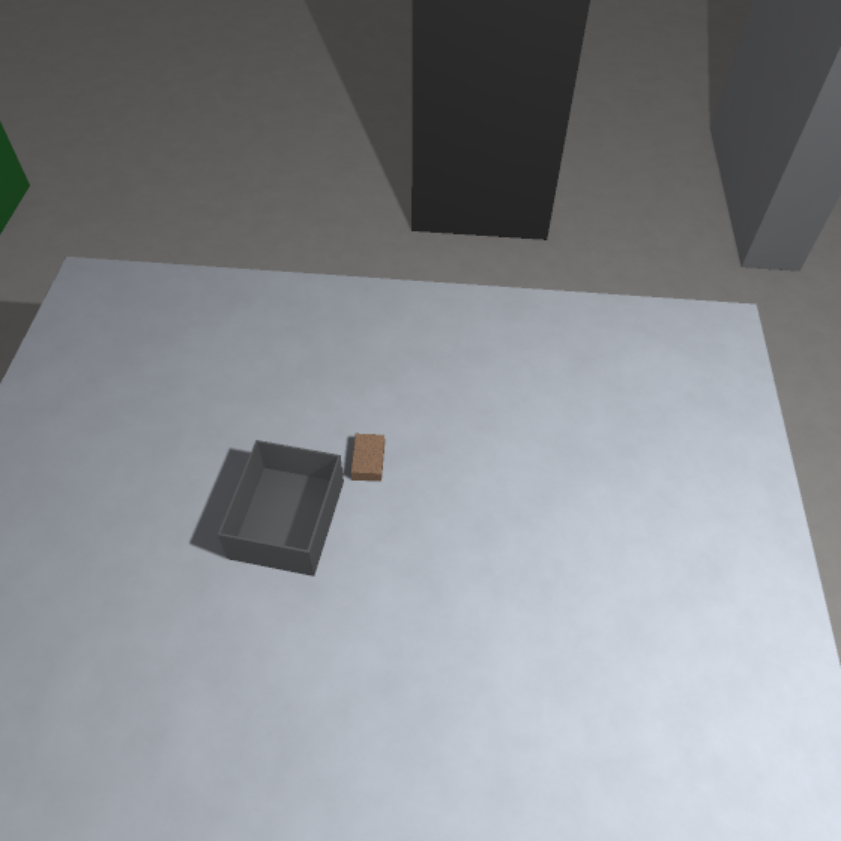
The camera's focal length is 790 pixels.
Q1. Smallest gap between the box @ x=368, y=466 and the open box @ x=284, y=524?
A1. 1cm.

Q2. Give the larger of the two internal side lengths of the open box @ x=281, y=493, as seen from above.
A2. 14cm.

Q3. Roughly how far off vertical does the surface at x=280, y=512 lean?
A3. 90°.

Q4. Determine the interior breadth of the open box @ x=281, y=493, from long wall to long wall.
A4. 11cm.

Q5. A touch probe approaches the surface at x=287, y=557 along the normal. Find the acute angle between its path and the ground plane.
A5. 0°.

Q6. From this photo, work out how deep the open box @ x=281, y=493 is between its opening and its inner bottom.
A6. 6cm.

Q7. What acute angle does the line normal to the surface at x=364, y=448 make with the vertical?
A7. 0°.

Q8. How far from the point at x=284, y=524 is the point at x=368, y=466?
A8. 14cm.

